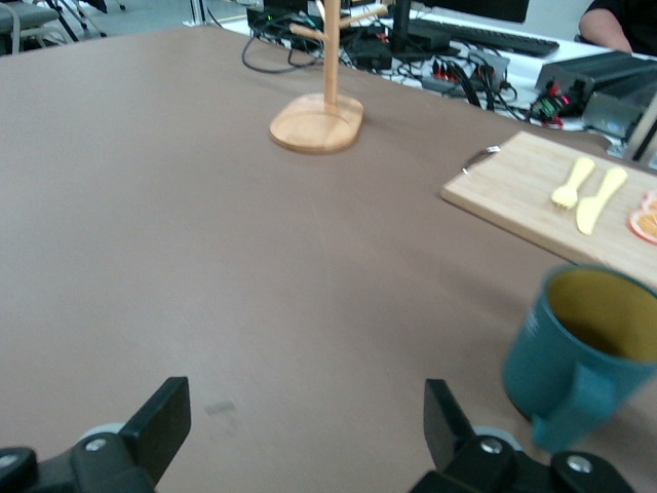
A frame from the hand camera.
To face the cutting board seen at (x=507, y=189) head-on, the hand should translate 23 centimetres to the right and 11 centimetres up.
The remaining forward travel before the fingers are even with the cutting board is 35 centimetres.
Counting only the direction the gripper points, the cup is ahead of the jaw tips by 6 centimetres.
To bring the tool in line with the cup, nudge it right.
